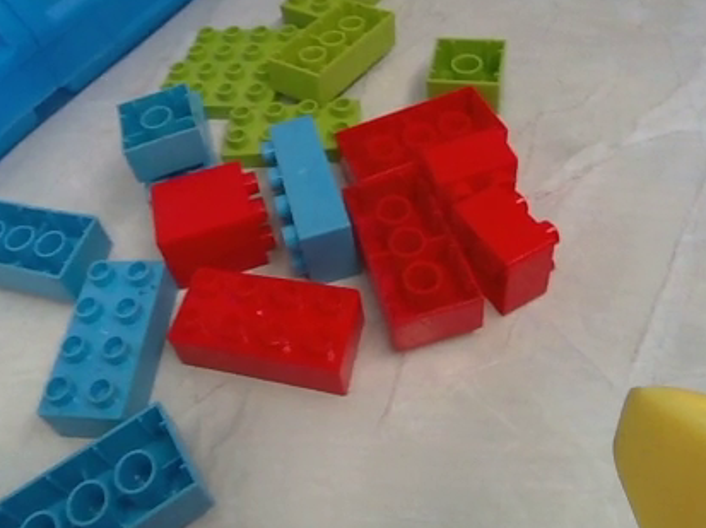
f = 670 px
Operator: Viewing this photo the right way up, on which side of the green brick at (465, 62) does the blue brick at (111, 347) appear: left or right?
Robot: left
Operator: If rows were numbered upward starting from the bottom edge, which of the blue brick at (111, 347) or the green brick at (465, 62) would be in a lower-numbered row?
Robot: the blue brick
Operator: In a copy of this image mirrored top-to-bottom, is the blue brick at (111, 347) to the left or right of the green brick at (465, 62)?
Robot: left
